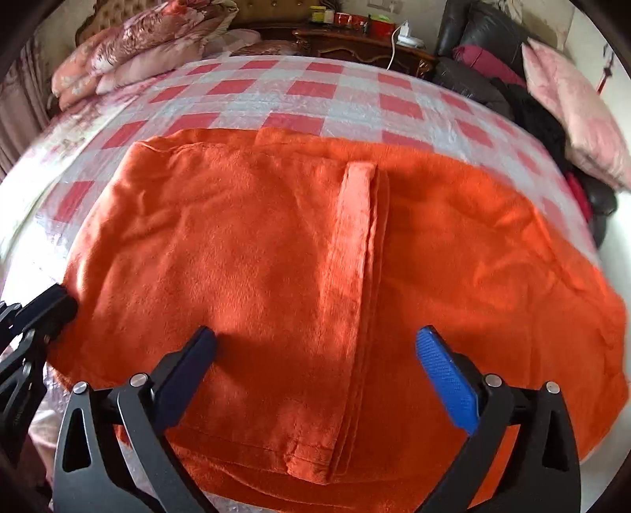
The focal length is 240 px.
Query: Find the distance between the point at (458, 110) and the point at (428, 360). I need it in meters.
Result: 0.380 metres
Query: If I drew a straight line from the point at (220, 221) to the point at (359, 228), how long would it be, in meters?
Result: 0.080 metres
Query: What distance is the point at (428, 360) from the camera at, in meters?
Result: 0.094 metres
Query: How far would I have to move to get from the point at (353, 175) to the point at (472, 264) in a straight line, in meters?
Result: 0.092 metres
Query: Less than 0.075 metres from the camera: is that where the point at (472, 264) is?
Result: no
